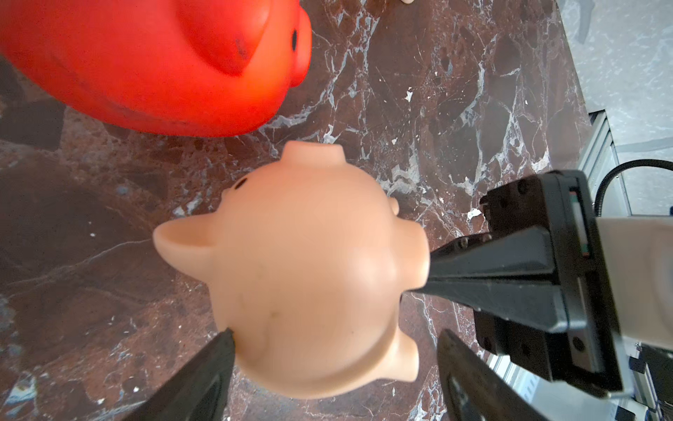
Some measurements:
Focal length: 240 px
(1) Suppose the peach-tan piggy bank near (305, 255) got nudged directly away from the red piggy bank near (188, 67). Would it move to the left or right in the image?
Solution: right
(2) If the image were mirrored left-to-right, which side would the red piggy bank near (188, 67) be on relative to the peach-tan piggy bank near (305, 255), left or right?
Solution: right
